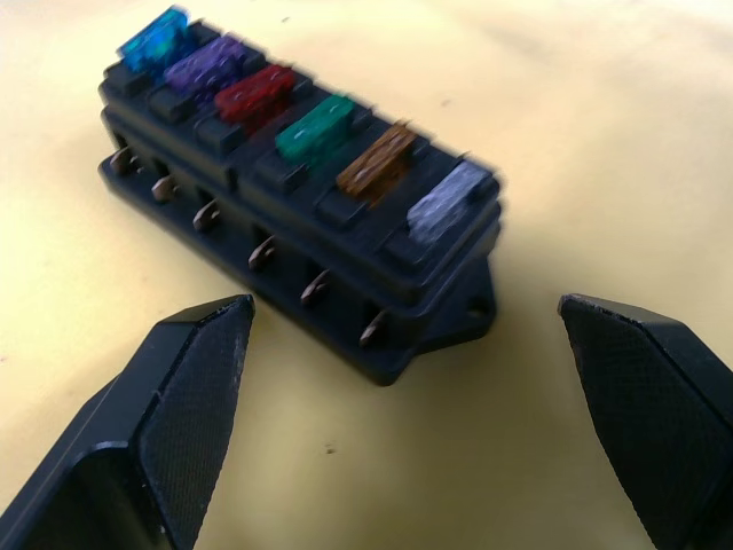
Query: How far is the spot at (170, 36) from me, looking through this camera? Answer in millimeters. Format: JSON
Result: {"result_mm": 111}
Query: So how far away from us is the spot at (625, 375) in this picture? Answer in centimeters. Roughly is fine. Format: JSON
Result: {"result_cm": 8}
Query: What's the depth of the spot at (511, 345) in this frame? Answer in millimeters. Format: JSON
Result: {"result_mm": 105}
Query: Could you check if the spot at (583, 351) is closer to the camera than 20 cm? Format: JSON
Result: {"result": true}
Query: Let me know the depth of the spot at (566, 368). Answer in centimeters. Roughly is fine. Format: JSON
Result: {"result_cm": 10}
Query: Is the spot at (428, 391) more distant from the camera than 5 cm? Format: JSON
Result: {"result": true}
